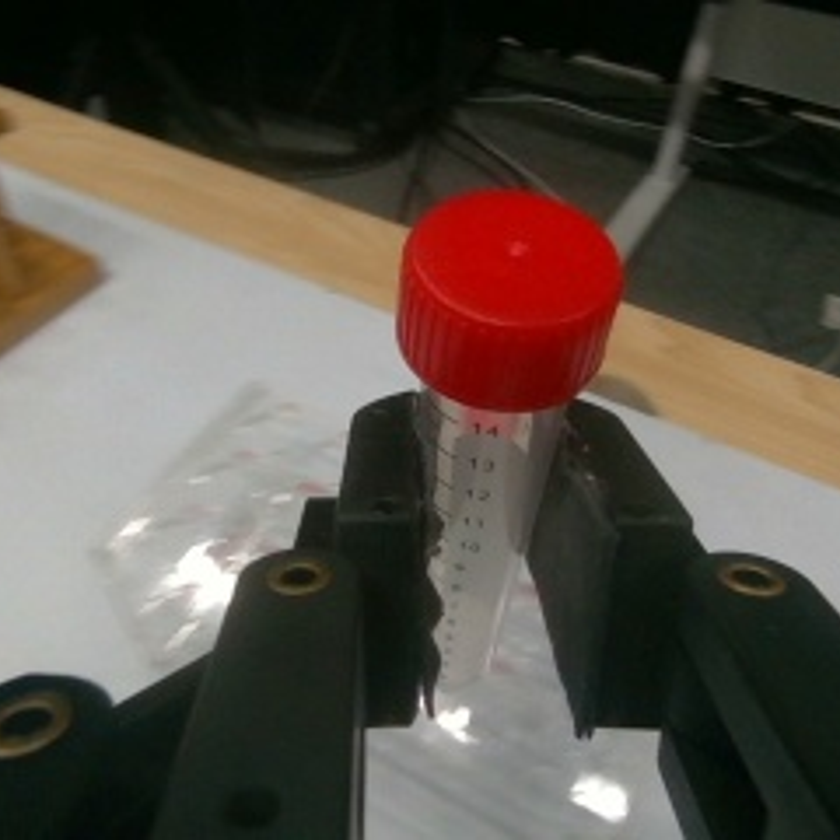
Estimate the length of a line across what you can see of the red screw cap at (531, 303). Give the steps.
Physical size ≈ 1.8 cm
Endpoints: (400, 287), (615, 314)
Size in the image = √((615 - 400)² + (314 - 287)²) = 217 px
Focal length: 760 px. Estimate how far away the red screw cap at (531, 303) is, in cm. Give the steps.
Depth = focal length × physical size / size in the image = 760 × 1.8 / 217 = 6.3 cm
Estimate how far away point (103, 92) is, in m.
1.503
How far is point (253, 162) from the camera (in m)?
1.595
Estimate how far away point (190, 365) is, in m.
0.363
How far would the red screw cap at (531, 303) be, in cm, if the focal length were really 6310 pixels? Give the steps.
Depth = focal length × physical size / size in the image = 6310 × 1.8 / 217 = 52.3 cm
